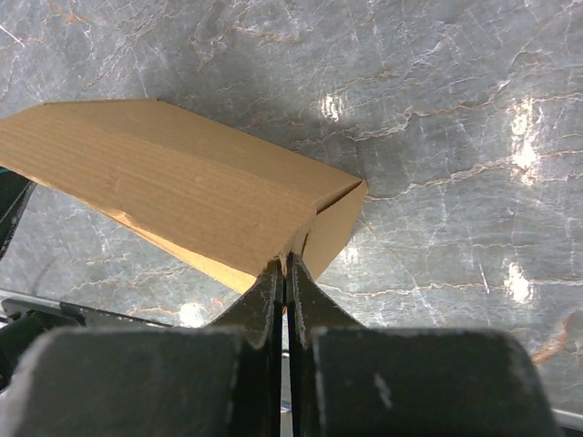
* **the spot at (94, 149) z-depth:** 0.17 m.
* **depth of the spot at (480, 30):** 0.17 m.
* **viewer distance to the spot at (249, 167):** 0.17 m.
* **the spot at (472, 87) camera depth:** 0.18 m.
* **the spot at (414, 299) depth:** 0.24 m.
* **excess range of the spot at (542, 204) relative to the spot at (250, 291):** 0.08 m.
